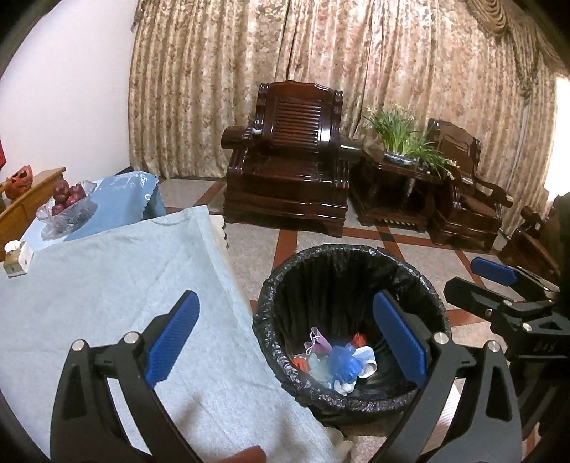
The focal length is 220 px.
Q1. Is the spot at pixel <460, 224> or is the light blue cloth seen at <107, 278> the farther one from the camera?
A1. spot at pixel <460, 224>

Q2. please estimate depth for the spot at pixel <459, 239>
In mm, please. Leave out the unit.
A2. 1460

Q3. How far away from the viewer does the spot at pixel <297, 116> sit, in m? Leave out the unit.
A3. 1.625

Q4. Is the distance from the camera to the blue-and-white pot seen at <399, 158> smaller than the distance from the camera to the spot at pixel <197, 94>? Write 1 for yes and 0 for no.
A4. 1

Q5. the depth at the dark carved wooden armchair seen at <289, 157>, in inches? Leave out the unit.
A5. 68.3

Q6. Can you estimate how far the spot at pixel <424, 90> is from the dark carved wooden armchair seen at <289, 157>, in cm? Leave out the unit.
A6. 150.5

